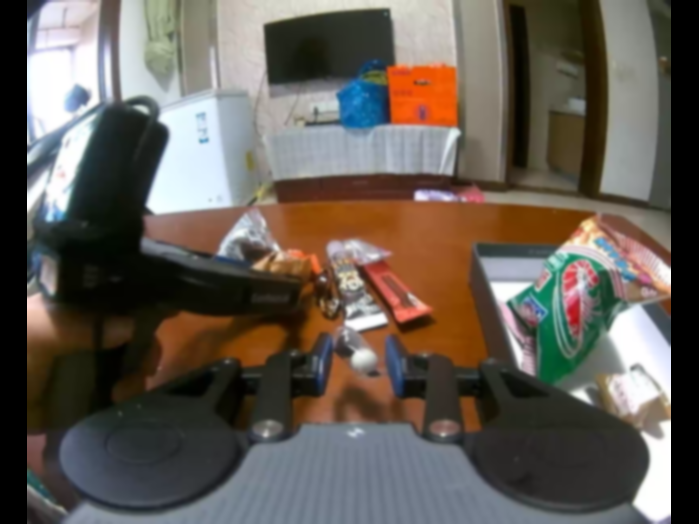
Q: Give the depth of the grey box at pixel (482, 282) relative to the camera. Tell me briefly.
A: Around 0.22 metres.
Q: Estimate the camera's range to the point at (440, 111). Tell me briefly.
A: 1.57 metres.
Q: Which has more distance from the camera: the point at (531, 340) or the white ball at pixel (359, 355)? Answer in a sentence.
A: That would be the point at (531, 340).
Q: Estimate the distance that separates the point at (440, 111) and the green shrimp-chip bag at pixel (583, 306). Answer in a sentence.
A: That's roughly 1.77 metres.
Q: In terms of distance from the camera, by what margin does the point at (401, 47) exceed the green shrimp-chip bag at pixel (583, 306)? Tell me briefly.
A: 1.59 metres farther.
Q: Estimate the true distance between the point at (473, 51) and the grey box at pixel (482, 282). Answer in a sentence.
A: I'd say 2.26 metres.
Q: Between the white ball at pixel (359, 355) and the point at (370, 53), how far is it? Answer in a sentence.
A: The distance is about 2.27 metres.
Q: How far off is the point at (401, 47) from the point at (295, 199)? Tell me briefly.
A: About 1.39 metres, straight-line.
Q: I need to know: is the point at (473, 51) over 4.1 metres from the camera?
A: no
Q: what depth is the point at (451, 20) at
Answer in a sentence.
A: It's about 1.56 metres away.
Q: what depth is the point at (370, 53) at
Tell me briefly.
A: Roughly 1.75 metres.
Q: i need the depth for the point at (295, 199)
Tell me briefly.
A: About 2.02 metres.
